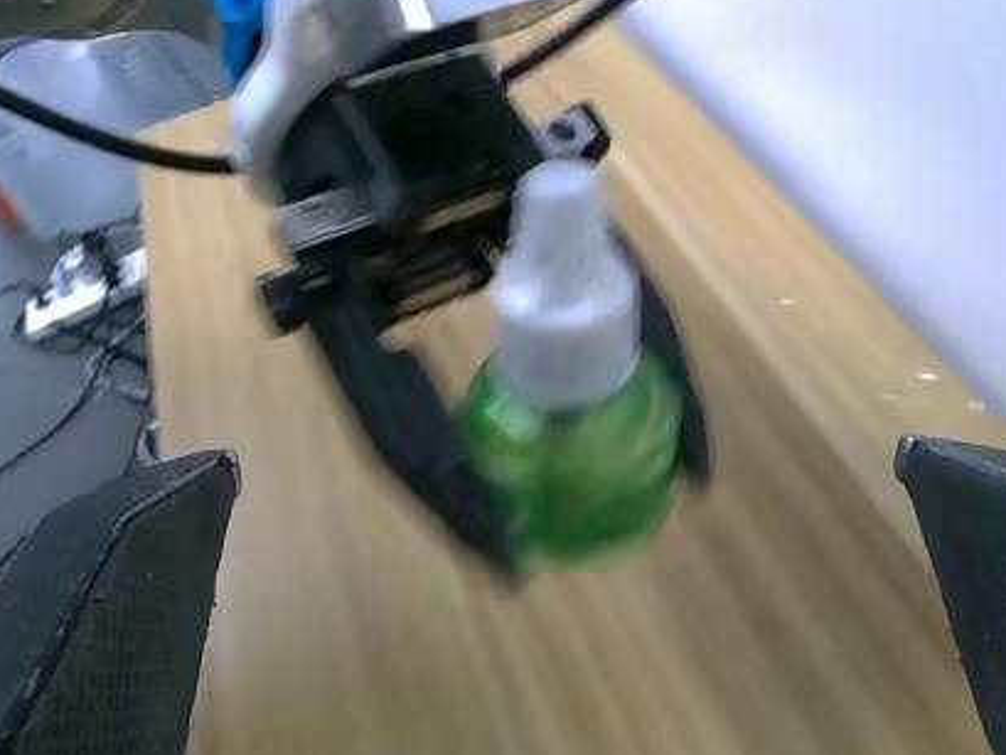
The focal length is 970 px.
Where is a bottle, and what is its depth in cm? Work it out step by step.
Position in the image: (569, 419)
Opposite edges: (465, 398), (637, 337)
Size in the image = √((637 - 465)² + (398 - 337)²) = 182 px
Physical size ≈ 3.5 cm
Depth = focal length · physical size / size in the image = 970 · 3.5 / 182 = 18.7 cm
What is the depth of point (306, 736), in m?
0.296
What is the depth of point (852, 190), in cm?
40.8
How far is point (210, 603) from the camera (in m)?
0.095
